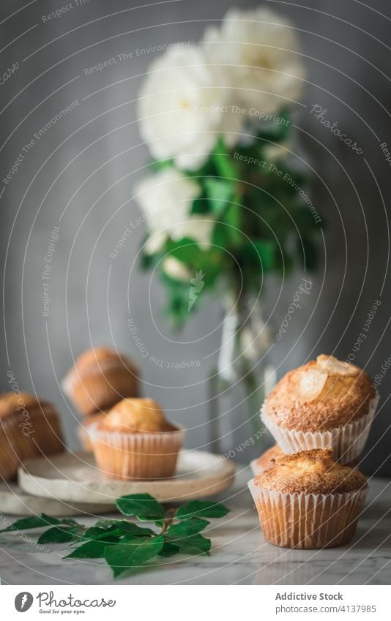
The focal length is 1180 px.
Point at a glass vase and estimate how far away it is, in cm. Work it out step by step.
Pixel: (241, 380)
Edges: (236, 459), (247, 295)
Apparent size = sqrt((247 - 236)**2 + (459 - 295)**2) = 164 px
Actual size ~ 13.3 cm
Distance = focal length * actual size / apparent size = 1180 * 13.3 / 164 = 95.7 cm
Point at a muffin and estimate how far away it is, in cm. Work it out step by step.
Pixel: (322, 408)
Edges: (261, 415), (378, 399)
Apparent size = sqrt((378 - 261)**2 + (415 - 399)**2) = 118 px
Actual size ~ 7.1 cm
Distance = focal length * actual size / apparent size = 1180 * 7.1 / 118 = 71.0 cm
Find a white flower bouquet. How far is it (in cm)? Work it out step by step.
Pixel: (223, 159)
Edges: (179, 324), (236, 10)
Apparent size = sqrt((236 - 179)**2 + (324 - 10)**2) = 319 px
Actual size ~ 24.8 cm
Distance = focal length * actual size / apparent size = 1180 * 24.8 / 319 = 91.7 cm
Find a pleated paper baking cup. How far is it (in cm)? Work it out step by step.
Pixel: (329, 439)
Edges: (274, 437), (367, 434)
Apparent size = sqrt((367 - 274)**2 + (437 - 434)**2) = 93 px
Actual size ~ 5.6 cm
Distance = focal length * actual size / apparent size = 1180 * 5.6 / 93 = 71.1 cm
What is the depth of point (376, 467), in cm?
93.1
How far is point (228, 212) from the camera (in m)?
0.906
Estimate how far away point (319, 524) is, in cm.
68.2
